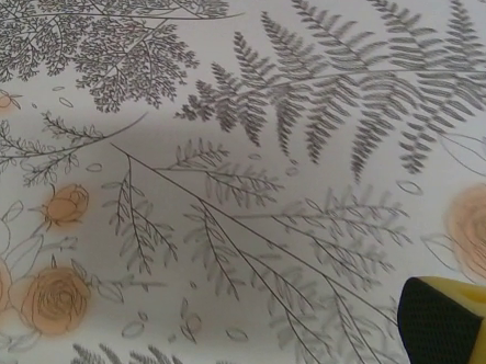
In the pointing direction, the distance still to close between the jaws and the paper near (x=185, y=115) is 11.6 centimeters.
